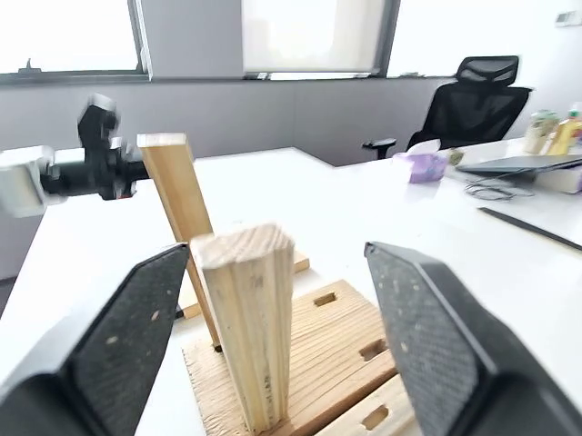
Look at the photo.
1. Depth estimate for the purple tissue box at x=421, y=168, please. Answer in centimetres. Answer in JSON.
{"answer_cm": 76.6}
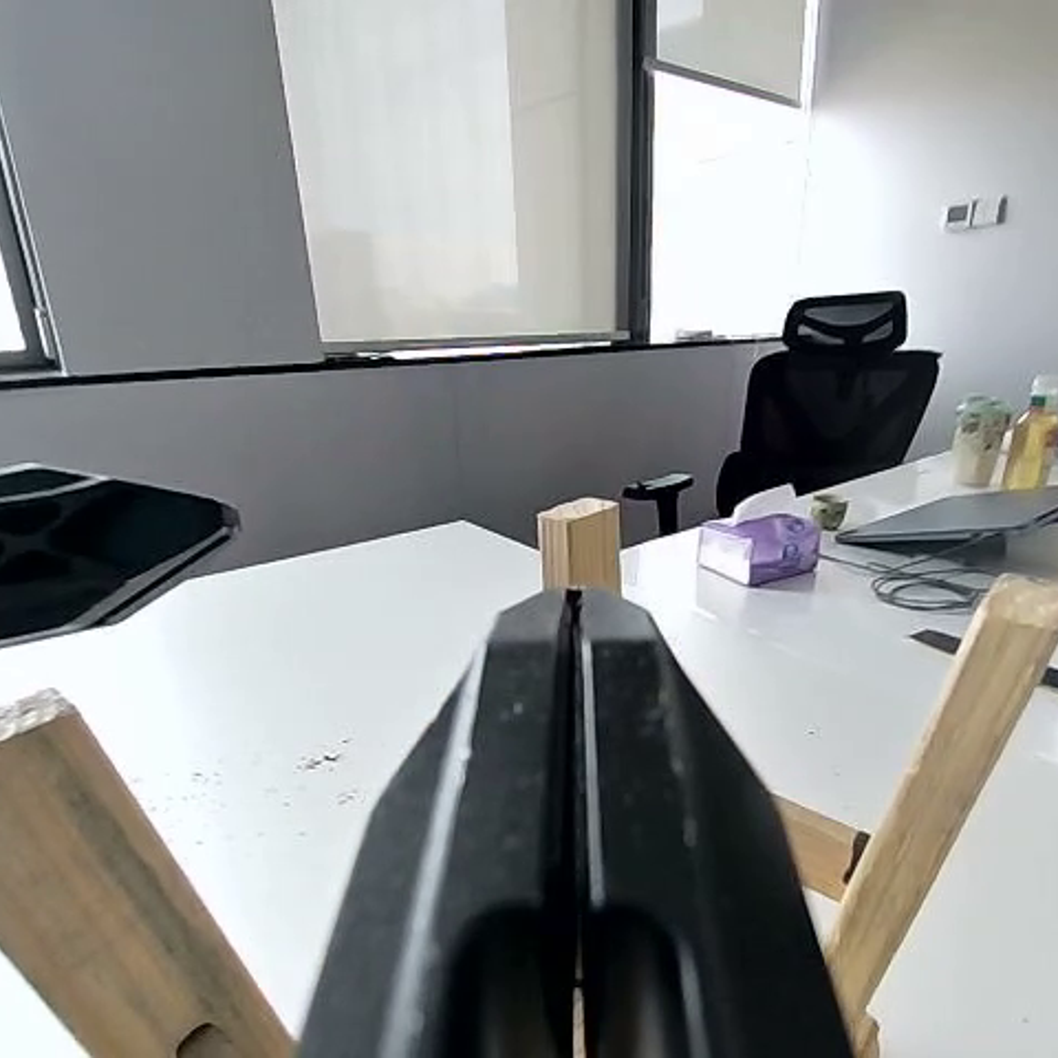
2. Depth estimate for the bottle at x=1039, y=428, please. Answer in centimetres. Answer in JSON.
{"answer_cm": 106.4}
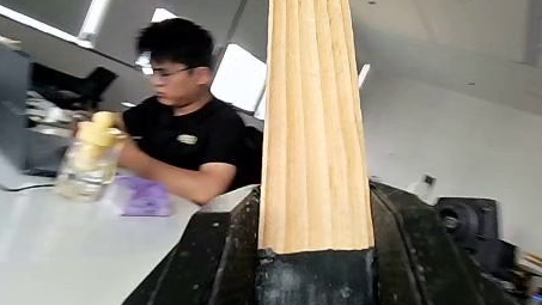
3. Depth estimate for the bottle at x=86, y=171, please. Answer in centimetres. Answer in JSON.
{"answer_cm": 74.5}
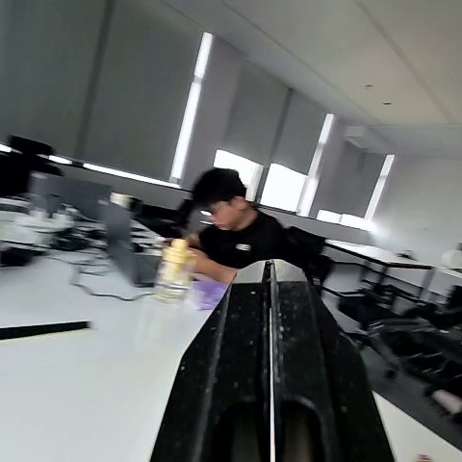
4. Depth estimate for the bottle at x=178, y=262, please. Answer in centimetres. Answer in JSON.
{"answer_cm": 84.3}
